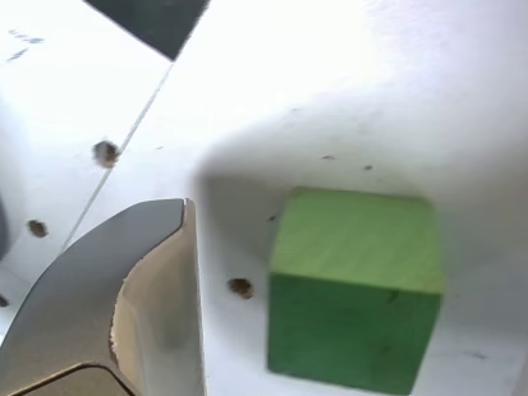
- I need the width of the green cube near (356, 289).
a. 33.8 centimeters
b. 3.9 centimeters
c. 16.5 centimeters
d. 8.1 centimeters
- b. 3.9 centimeters
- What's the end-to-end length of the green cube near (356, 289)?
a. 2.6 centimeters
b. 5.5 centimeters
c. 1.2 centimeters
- b. 5.5 centimeters
